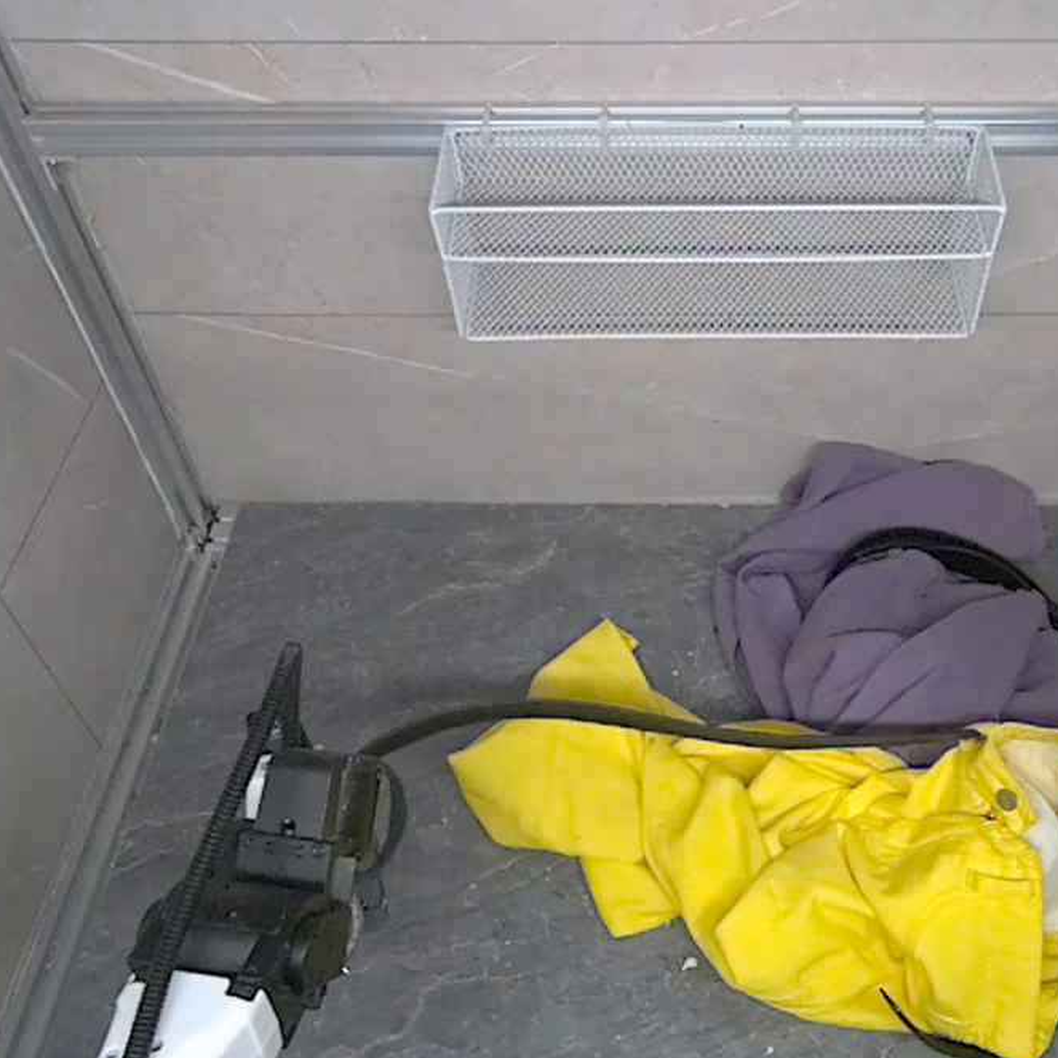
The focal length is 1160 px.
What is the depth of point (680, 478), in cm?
125.4
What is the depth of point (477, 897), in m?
0.956
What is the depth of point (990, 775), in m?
0.854
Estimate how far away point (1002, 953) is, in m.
0.837
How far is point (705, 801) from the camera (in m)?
0.939
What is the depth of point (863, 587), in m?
1.104
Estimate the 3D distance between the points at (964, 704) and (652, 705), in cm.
28.1
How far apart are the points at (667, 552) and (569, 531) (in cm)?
10.7
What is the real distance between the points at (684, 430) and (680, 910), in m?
0.503
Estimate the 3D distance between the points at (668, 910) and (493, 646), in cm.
33.3
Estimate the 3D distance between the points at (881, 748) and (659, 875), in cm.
20.8
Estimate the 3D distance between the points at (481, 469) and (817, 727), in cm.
49.9
